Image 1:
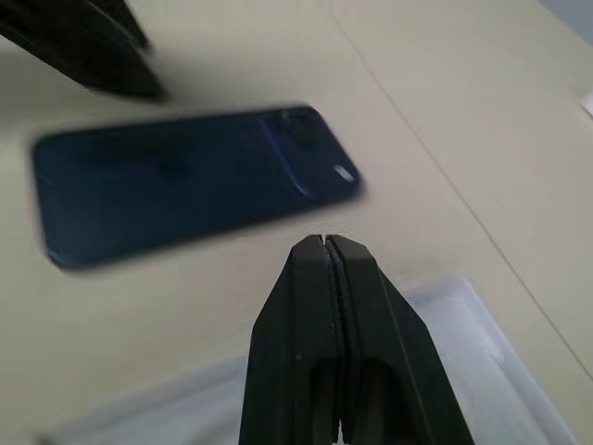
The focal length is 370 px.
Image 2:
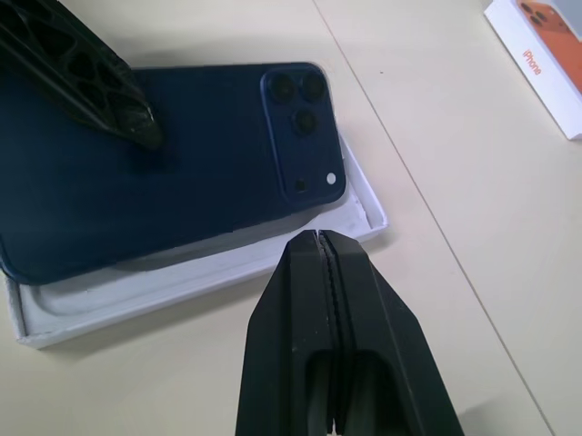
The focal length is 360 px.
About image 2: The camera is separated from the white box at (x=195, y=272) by 0.172 m.
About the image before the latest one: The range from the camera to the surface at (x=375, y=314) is 0.064 m.
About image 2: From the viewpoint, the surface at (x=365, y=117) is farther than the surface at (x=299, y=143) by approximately 0.087 m.
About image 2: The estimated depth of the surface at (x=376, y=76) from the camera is 0.307 m.
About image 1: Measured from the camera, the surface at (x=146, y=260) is 0.163 m away.
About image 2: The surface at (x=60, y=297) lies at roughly 0.149 m from the camera.
